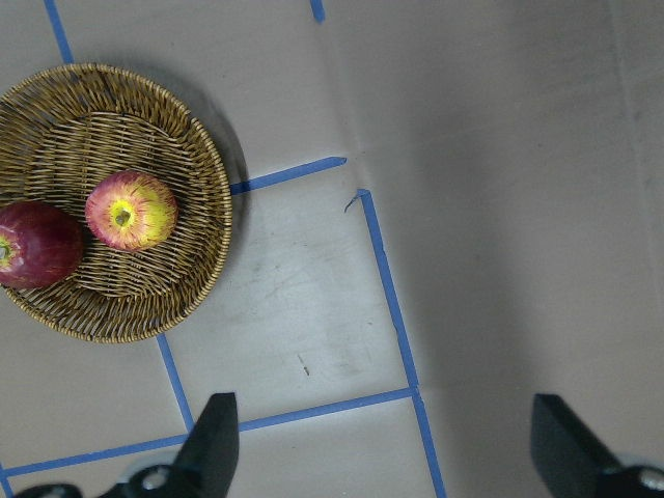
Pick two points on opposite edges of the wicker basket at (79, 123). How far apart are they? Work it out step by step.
True span ≈ 23.0 cm
Endpoints: (115, 68), (115, 341)
Span in pixels = 341 − 68 = 273 px
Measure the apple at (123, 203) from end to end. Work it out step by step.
True span ≈ 6.6 cm
Endpoints: (101, 181), (161, 241)
Span in pixels = √((161 − 101)² + (241 − 181)²) = 85 px
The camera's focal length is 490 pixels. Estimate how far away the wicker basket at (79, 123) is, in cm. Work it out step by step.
Depth = focal length × true span ÷ span in pixels = 490 × 23.0 ÷ 273 = 41.3 cm
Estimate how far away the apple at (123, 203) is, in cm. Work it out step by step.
Depth = focal length × true span ÷ span in pixels = 490 × 6.6 ÷ 85 = 38.0 cm
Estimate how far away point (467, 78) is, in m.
0.395
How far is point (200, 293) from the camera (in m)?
0.408
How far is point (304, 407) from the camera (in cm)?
46.2
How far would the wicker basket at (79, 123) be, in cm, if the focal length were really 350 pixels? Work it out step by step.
Depth = focal length × true span ÷ span in pixels = 350 × 23.0 ÷ 273 = 29.5 cm
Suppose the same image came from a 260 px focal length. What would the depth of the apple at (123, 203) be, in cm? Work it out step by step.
Depth = focal length × true span ÷ span in pixels = 260 × 6.6 ÷ 85 = 20.2 cm
